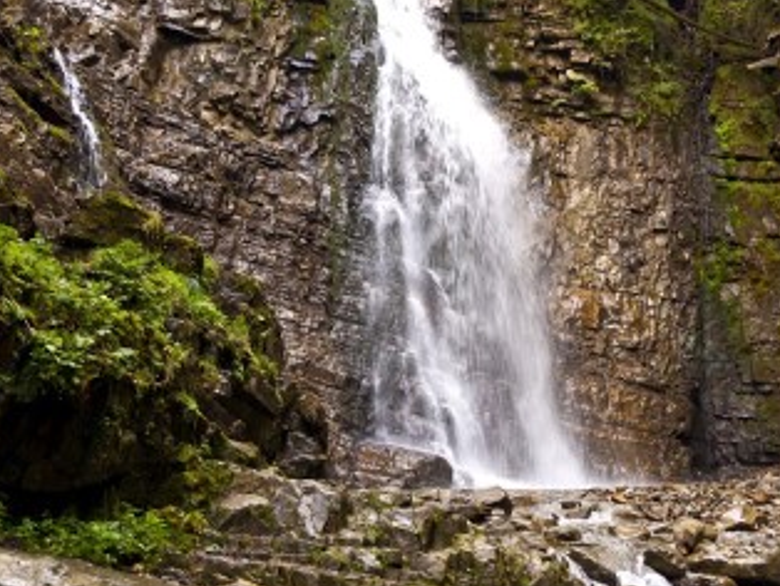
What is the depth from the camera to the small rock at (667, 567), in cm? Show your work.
Edges: (645, 550), (684, 576)
Real span across the view ≈ 41.7 cm
Span in pixels = √((684 - 645)² + (576 - 550)²) = 47 px
Focal length ≈ 940 px
Depth = focal length · real span / span in pixels = 940 · 41.7 / 47 = 834.0 cm
